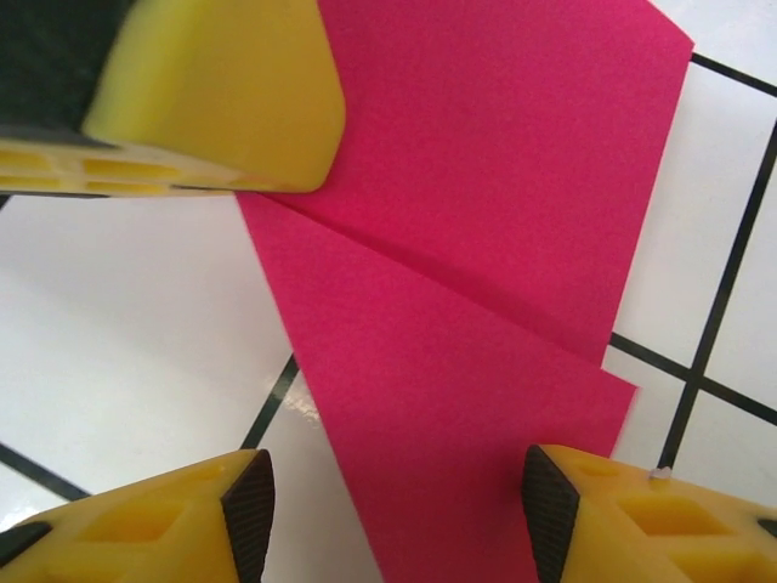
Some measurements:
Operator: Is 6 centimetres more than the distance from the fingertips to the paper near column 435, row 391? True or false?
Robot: True.
